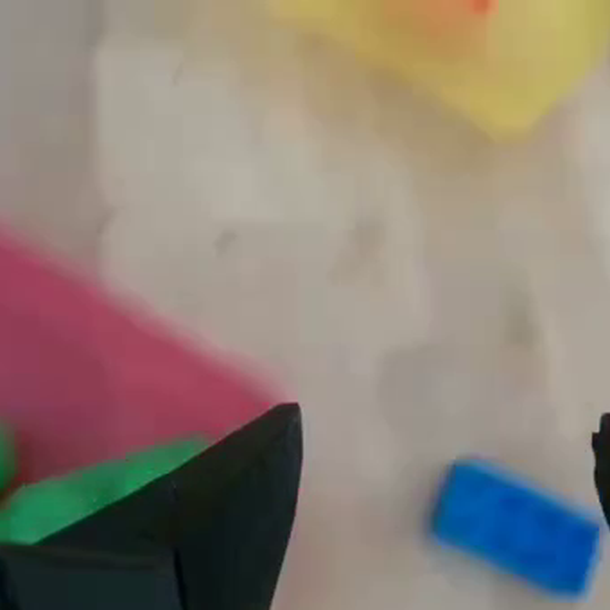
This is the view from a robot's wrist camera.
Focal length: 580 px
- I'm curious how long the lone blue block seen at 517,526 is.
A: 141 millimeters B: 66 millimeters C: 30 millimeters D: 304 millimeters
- B
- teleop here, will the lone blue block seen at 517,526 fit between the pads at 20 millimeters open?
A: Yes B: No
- B
